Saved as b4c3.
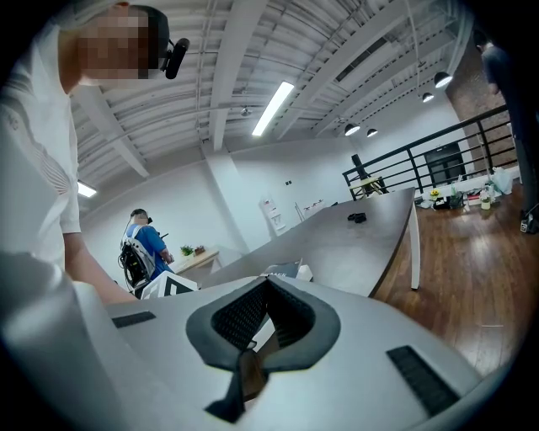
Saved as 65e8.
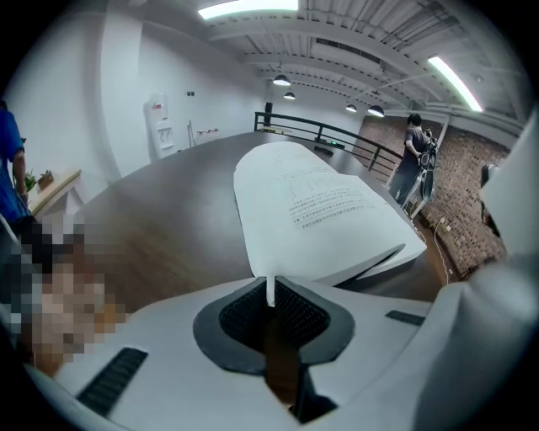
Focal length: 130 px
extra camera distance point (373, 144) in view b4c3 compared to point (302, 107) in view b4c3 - 1.9 m
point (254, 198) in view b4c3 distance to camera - 3.1 m
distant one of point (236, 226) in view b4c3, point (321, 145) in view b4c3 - point (321, 145) in view b4c3
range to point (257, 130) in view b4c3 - 2.2 m
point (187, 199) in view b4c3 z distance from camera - 2.4 m
